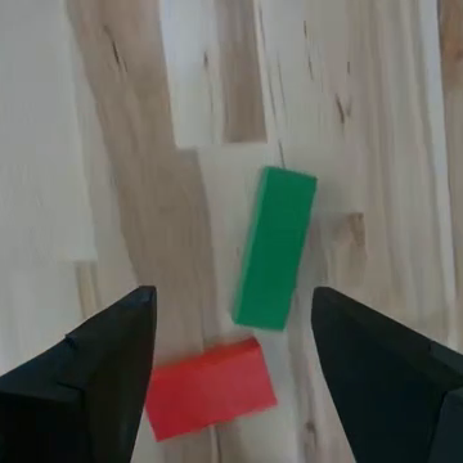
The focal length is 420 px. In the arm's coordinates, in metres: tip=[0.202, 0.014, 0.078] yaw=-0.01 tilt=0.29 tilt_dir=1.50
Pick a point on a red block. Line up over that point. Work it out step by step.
Red block: at (210, 387)
Where the gripper would land: (221, 262)
Offset right in the picture ≈ -0.005 m
Offset up in the picture ≈ -0.059 m
Picture right, in the arm's axes = (cos(yaw), sin(yaw)) = (cos(-0.01), sin(-0.01)) = (1.000, -0.010)
Picture up, in the arm's axes = (-sin(yaw), cos(yaw)) = (0.010, 1.000)
Move = offset right * picture right + offset up * picture up = -0.005 * (1.000, -0.010) + (-0.059) * (0.010, 1.000) = (-0.006, -0.059) m
New position = tip + move = (0.202, 0.014) + (-0.006, -0.059) = (0.196, -0.045) m
Distance to move = sqrt((-0.006)^2 + (-0.059)^2) = 0.059 m
Lined up to begin with (within 0.02 m)? 0.059 >= 0.02, so no
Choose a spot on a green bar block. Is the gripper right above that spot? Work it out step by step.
Green bar block: at (279, 226)
Where the gripper would land: (221, 262)
Offset right in the picture ≈ 0.027 m
Offset up in the picture ≈ 0.018 m
Picture right, in the arm's axes = (cos(yaw), sin(yaw)) = (cos(-0.01), sin(-0.01)) = (1.000, -0.010)
Picture up, in the arm's axes = (-sin(yaw), cos(yaw)) = (0.010, 1.000)
Move = offset right * picture right + offset up * picture up = 0.027 * (1.000, -0.010) + 0.018 * (0.010, 1.000) = (0.027, 0.018) m
New position = tip + move = (0.202, 0.014) + (0.027, 0.018) = (0.229, 0.032) m
Distance to move = sqrt(0.027^2 + 0.018^2) = 0.032 m
Lined up (within 0.02 m)? 0.032 >= 0.02, so no
